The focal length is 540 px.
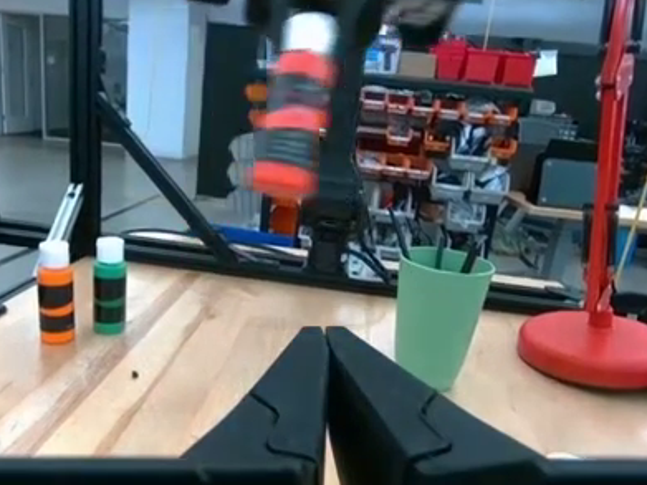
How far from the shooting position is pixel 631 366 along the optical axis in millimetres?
556

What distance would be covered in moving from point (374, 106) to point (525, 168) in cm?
65.5

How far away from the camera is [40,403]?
16.29 inches

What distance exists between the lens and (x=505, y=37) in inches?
184.99

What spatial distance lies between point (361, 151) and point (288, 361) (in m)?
2.351

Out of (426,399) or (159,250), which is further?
(159,250)

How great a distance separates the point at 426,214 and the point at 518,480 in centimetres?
236.6

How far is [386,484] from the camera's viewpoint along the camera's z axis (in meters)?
0.066

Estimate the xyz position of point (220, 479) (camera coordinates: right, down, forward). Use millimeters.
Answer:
(-7, 16, 34)

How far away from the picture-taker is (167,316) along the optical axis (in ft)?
1.996

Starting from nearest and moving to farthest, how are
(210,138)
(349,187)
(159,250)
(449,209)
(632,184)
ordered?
1. (349,187)
2. (159,250)
3. (449,209)
4. (632,184)
5. (210,138)

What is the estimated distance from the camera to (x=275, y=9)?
12.66 inches

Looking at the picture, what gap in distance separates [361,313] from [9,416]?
418 mm

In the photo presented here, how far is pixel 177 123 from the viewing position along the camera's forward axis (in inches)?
195.12

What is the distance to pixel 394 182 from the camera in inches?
93.05

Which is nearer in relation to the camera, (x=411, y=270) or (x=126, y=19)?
(x=411, y=270)

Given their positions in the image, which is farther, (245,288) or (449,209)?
(449,209)

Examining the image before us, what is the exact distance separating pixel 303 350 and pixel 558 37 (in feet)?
17.112

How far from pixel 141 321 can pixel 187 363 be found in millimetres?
106

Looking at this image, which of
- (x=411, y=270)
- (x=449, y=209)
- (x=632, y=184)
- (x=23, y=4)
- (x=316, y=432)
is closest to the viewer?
(x=316, y=432)

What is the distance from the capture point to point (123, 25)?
4930 millimetres

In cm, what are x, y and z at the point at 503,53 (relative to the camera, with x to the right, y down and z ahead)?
(67.4, -71.2, 213.0)

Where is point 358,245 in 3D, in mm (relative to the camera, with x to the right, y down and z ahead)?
(48, 5, 790)
